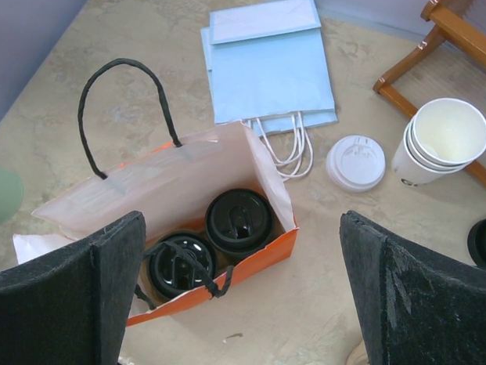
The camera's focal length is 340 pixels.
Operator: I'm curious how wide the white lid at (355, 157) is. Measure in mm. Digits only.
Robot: 87
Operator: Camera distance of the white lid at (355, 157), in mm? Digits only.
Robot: 529
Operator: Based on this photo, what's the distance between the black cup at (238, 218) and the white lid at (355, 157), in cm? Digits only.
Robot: 22
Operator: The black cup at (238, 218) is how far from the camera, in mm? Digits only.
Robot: 425
